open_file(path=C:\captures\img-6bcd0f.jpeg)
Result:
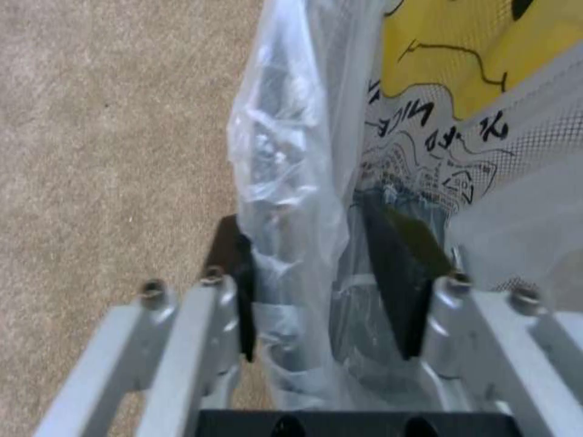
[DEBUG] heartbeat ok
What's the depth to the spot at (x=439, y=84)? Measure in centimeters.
19
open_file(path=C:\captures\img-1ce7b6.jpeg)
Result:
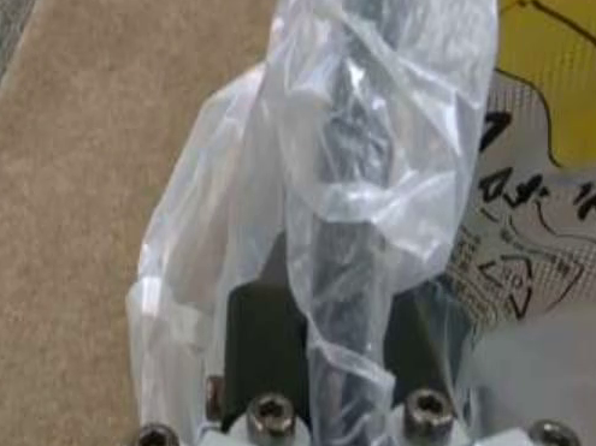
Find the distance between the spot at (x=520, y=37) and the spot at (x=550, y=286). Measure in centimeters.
9
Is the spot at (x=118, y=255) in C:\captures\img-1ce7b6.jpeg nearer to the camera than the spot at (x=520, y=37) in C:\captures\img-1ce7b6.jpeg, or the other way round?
spot at (x=520, y=37) in C:\captures\img-1ce7b6.jpeg
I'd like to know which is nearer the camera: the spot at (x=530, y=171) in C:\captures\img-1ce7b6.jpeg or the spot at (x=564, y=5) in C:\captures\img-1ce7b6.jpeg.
spot at (x=564, y=5) in C:\captures\img-1ce7b6.jpeg
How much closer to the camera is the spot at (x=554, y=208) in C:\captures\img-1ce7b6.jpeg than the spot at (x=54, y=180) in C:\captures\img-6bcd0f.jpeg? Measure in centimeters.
12
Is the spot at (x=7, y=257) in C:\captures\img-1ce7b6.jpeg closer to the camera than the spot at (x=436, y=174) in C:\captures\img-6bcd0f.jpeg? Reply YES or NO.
NO
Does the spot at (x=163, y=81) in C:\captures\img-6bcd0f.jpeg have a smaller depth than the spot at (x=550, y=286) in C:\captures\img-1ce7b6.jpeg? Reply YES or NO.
NO
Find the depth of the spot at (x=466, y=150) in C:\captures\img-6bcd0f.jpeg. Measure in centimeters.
21
